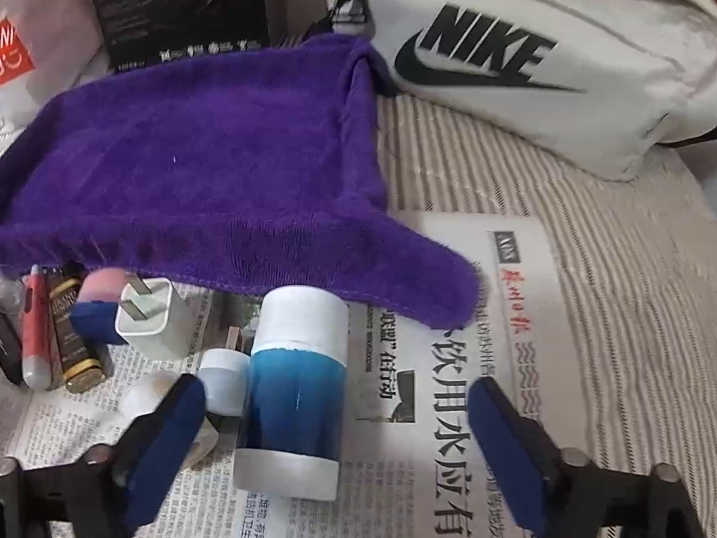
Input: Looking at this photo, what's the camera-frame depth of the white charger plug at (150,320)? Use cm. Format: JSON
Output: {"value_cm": 13.8}
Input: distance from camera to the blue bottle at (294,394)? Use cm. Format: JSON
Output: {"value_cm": 11.5}
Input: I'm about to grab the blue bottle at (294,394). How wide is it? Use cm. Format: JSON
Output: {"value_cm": 3.4}
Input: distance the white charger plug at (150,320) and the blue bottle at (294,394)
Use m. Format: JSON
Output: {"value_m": 0.070}
